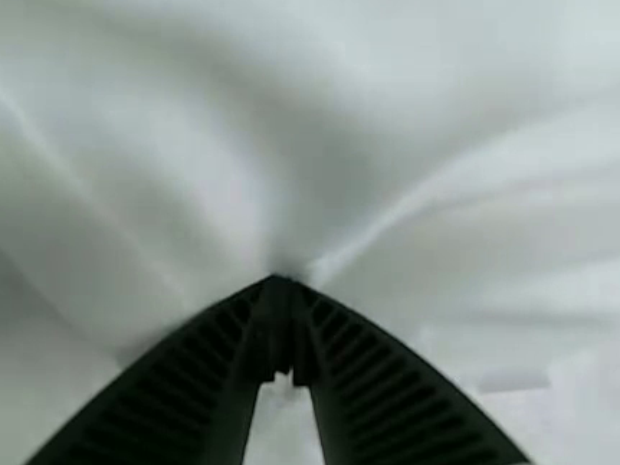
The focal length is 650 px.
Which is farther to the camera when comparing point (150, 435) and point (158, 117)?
point (158, 117)

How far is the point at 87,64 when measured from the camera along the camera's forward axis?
0.130m

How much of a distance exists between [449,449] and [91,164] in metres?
0.090

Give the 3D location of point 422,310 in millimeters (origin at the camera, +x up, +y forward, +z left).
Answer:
(-18, 154, -27)

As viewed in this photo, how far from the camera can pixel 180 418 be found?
0.108 m

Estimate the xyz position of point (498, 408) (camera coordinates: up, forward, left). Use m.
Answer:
(-0.038, 0.144, -0.041)

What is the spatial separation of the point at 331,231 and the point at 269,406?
44 mm

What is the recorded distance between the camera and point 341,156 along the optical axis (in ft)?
0.463

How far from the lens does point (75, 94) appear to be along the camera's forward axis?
0.132 m

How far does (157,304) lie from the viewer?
14.7 cm

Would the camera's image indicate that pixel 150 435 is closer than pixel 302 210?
Yes

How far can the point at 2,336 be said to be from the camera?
0.397 feet

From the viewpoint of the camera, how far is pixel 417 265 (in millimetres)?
151

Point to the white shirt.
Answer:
(337, 87)

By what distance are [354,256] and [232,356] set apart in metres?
0.041

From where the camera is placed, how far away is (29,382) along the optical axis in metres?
0.127
